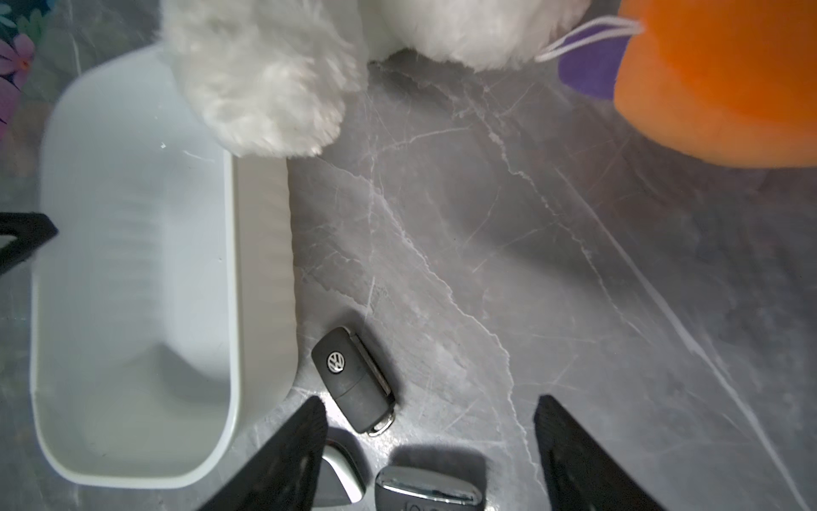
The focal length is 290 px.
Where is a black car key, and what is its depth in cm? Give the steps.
Pixel: (353, 378)
Edges: (325, 335), (385, 429)
Span in the image = √((385 - 325)² + (429 - 335)²) = 112 px
Physical span ≈ 7.3 cm
Depth = focal length × physical span / span in the image = 290 × 7.3 / 112 = 18.9 cm
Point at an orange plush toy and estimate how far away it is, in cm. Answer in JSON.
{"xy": [710, 66], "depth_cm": 10.8}
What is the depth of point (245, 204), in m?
0.159
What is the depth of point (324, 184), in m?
0.220
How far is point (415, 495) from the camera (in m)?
0.175
